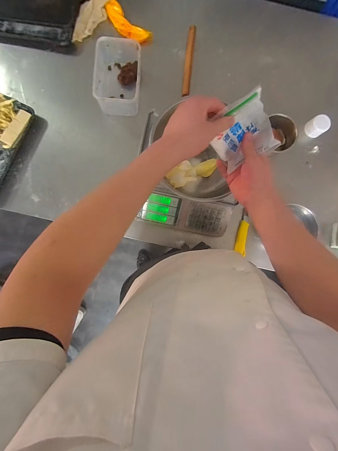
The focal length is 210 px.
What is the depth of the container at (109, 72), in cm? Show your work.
Edge pixels: (119, 37), (114, 115)
True size ≈ 26.3 cm
Apparent size = √((119 − 114)² + (115 − 37)²) = 78 px
Depth = focal length × true size ÷ apparent size = 210 × 26.3 ÷ 78 = 70.8 cm
